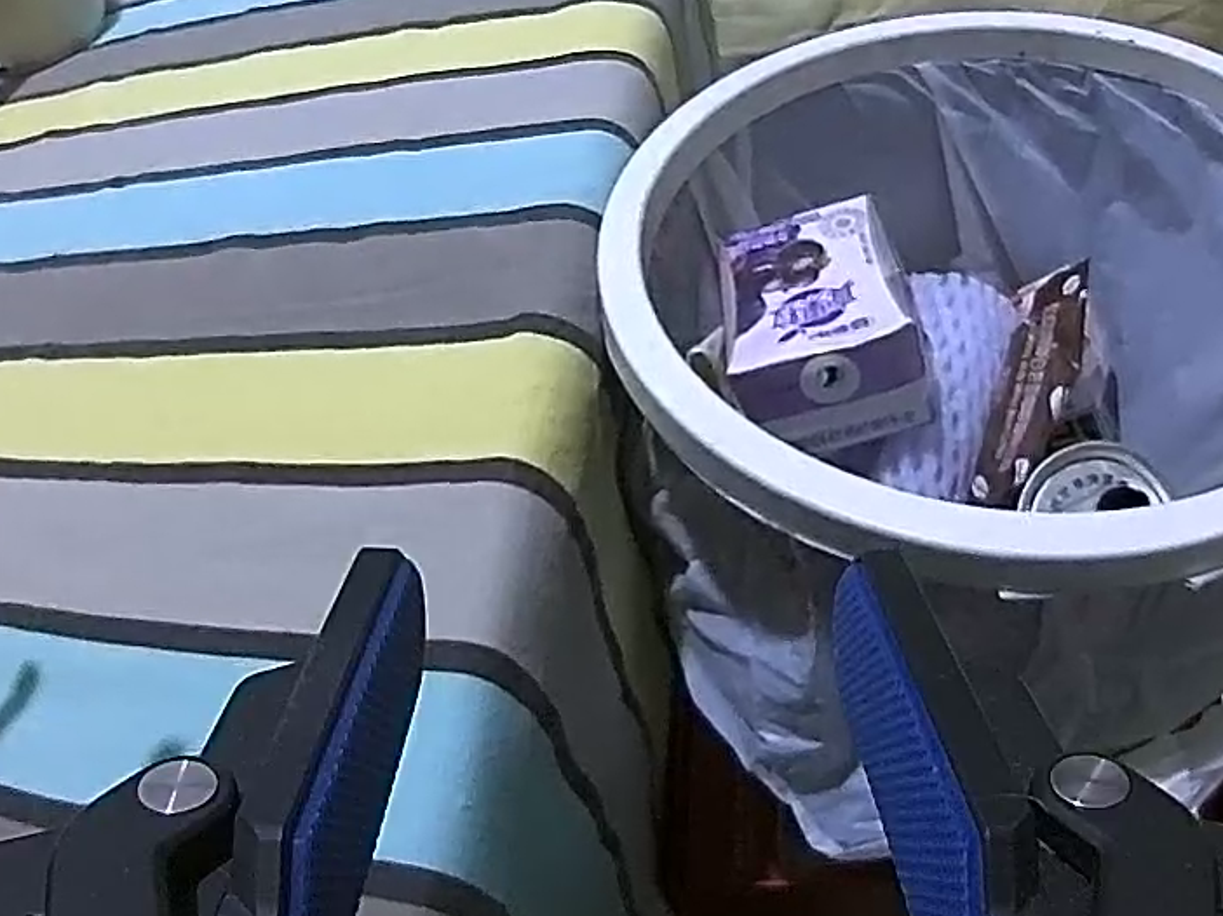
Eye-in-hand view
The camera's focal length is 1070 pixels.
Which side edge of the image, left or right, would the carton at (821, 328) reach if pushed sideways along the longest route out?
left
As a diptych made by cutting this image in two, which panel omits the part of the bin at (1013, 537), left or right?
left
